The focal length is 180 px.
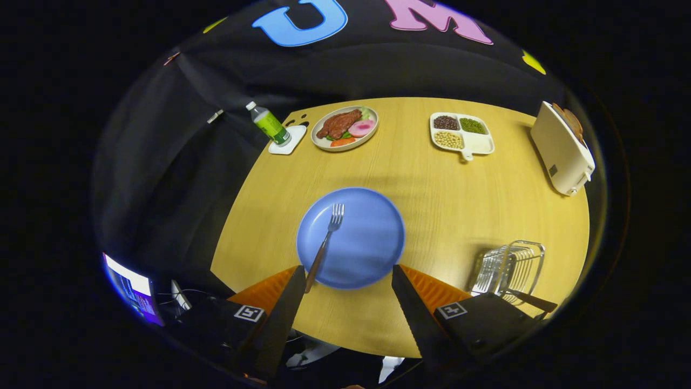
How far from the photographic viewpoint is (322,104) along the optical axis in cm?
62.2

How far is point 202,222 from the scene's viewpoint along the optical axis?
637mm

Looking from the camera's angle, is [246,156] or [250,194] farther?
[246,156]

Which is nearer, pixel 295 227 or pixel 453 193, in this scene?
pixel 453 193

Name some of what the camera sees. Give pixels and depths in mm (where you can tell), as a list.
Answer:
- wire cutlery holder [507,267]
- round blue plate [367,243]: 290 mm
- green bottle [270,125]: 454 mm
- fork [324,246]: 303 mm
- brown handle [532,299]
- white toaster [564,149]

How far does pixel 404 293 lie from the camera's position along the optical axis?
104 mm

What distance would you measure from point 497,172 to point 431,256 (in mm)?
250

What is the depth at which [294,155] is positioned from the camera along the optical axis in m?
0.493

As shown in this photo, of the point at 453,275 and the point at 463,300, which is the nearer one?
the point at 463,300

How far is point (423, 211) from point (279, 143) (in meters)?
0.495

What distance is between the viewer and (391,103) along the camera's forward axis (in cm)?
50.6

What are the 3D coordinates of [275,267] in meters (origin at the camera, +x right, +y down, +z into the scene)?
(-0.157, 0.159, 0.326)

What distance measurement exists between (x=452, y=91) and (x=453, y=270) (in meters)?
0.620

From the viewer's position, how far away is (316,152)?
46.4 cm

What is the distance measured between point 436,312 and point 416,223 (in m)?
0.232

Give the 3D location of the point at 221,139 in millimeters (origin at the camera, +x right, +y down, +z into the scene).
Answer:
(-657, -366, 669)

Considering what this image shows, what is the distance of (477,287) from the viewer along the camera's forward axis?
18.2 cm

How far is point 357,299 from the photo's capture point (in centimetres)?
25.1
